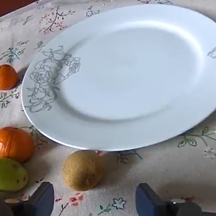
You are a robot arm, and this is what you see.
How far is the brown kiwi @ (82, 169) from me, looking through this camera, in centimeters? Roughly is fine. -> 18
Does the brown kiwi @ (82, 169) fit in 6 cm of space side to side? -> yep
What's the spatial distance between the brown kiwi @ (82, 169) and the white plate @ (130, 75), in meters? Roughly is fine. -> 0.11
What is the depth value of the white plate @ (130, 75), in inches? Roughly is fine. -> 10
